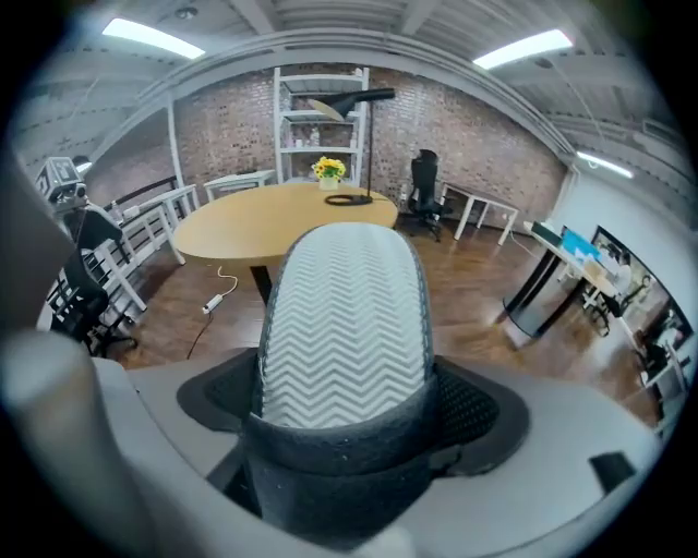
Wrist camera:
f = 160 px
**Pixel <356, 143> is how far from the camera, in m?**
1.812 meters

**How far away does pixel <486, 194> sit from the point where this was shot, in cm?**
243.8 centimeters

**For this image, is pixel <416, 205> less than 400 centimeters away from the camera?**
Yep

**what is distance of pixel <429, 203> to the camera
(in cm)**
201.8 centimeters

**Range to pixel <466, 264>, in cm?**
185.0 centimeters

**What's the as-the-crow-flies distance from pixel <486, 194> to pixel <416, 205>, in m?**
1.839 meters

